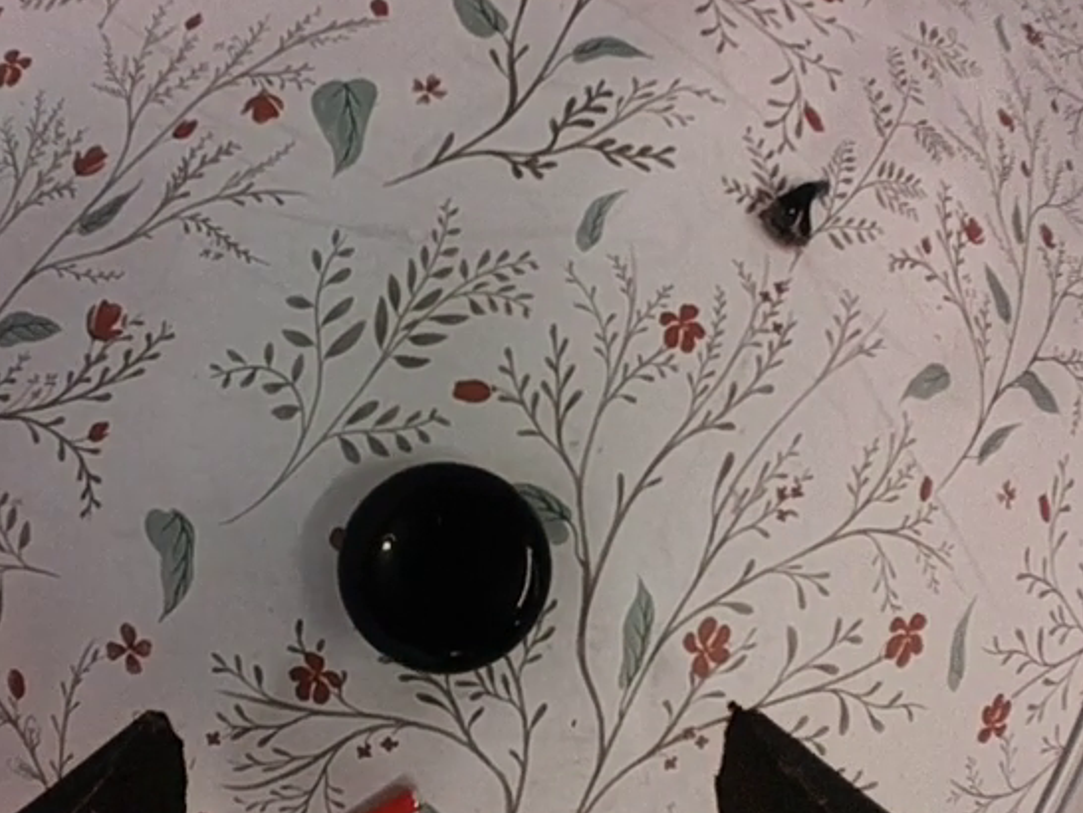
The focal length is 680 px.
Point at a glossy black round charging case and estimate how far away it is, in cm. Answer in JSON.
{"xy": [445, 568], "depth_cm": 14.7}
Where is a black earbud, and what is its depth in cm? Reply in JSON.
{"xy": [792, 209], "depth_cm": 17.8}
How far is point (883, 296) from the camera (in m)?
0.19
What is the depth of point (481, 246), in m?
0.18
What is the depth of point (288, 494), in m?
0.17
